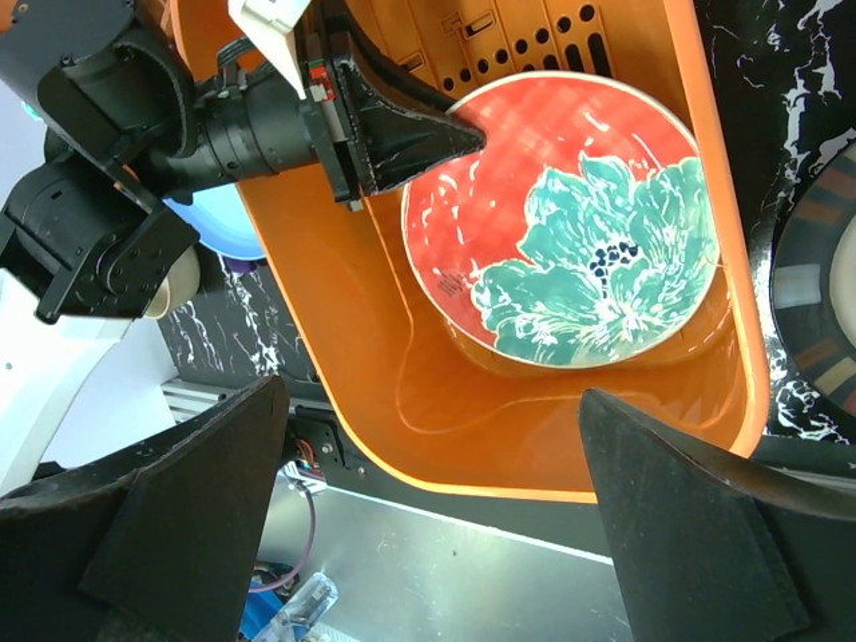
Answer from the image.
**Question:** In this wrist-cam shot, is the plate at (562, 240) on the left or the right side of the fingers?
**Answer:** right

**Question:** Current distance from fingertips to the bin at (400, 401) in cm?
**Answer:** 27.8cm

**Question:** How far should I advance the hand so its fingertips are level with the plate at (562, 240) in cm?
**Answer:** 20.9cm

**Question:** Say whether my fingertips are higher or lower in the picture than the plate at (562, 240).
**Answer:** lower

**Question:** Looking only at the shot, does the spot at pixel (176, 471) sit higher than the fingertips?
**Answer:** no

